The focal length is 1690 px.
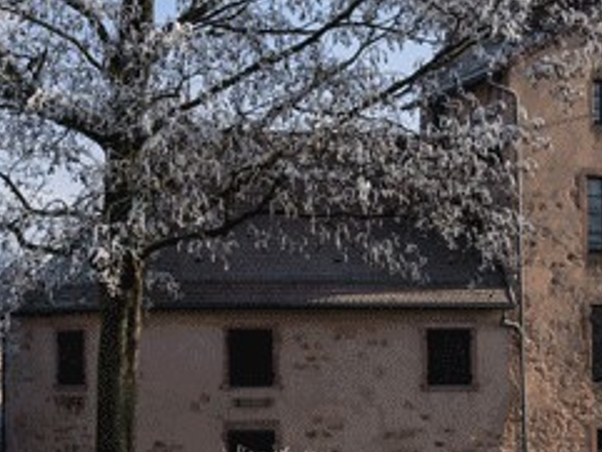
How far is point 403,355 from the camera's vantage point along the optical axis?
26249mm

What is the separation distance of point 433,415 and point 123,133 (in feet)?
51.6

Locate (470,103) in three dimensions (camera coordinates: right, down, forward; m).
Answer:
(1.30, -0.94, 12.92)

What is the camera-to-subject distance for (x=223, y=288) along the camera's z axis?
2634 cm

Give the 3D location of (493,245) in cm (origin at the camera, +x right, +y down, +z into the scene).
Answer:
(151, 16, 1325)

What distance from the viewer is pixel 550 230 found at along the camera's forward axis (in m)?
26.7

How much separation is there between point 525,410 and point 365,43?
15.6m

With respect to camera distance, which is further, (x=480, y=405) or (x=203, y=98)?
(x=480, y=405)

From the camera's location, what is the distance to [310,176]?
39.6 feet

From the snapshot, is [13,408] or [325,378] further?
[13,408]

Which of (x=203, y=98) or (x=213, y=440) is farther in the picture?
(x=213, y=440)

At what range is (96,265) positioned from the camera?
455 inches

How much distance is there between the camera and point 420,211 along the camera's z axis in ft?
41.7

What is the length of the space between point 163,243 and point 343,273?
14.8m

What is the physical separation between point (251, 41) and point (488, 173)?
2286 mm

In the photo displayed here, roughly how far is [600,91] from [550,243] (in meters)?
2.71

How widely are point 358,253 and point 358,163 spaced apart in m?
14.6

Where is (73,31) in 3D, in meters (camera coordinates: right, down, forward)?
(-1.54, -1.32, 11.51)

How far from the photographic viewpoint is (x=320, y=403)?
2609 cm

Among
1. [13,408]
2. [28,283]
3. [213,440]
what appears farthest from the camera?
[13,408]

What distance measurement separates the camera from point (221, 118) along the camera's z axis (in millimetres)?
11395

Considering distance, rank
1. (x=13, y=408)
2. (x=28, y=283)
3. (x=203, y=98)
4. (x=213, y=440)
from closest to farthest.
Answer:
(x=203, y=98), (x=28, y=283), (x=213, y=440), (x=13, y=408)

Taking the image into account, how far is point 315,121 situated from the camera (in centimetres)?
1160
